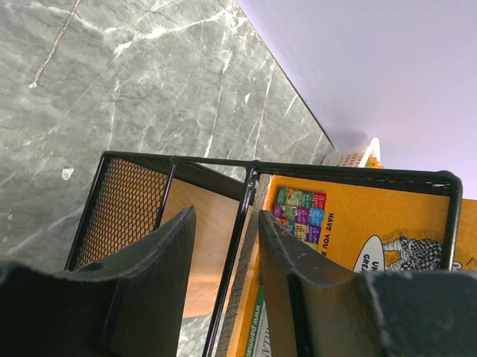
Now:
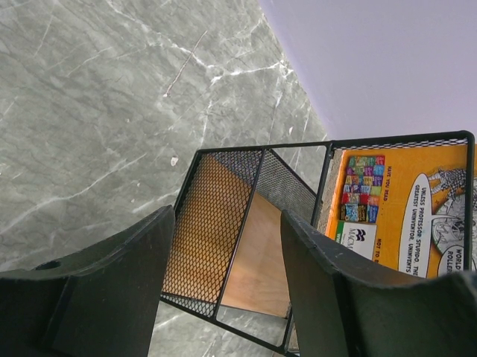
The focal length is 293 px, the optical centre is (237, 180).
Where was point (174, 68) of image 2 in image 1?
[43, 41]
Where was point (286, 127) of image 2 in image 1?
[240, 95]
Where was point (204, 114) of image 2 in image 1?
[109, 101]
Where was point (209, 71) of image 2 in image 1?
[108, 37]
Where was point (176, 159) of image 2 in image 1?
[70, 170]
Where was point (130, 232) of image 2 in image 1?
on the gripper
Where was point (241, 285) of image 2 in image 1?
[188, 294]
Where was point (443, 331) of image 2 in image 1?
on the gripper
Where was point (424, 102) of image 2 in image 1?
[411, 55]
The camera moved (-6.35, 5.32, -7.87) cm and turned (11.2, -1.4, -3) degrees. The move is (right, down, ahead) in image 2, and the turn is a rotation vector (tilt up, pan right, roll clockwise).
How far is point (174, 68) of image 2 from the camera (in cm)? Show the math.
In image 1: (43, 41)
Lens distortion: small
With the camera's turn undone = (43, 41) rotated by (-11.2, 1.4, 3) degrees = (72, 99)
Parallax in x = 72 - 174 = -102 px
Pixels from centre = 72 - 237 = -165 px
Depth = (focal length * move right - pixels from centre * move ahead) / parallax = (293 * (-6.35) - (-165) * (-7.87)) / (-102) = (-1860.55 - 1298.55) / (-102) = -3159.1 / (-102) = 31.0 cm
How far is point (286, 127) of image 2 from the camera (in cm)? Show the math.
In image 1: (240, 95)
Lens distortion: small
With the camera's turn undone = (240, 95) rotated by (-11.2, 1.4, 3) degrees = (250, 155)
Parallax in x = 250 - 286 = -36 px
Pixels from centre = 250 - 237 = 13 px
Depth = (focal length * move right - pixels from centre * move ahead) / parallax = (293 * (-6.35) - 13 * (-7.87)) / (-36) = (-1860.55 - (-102.31)) / (-36) = -1758.24 / (-36) = 48.8 cm
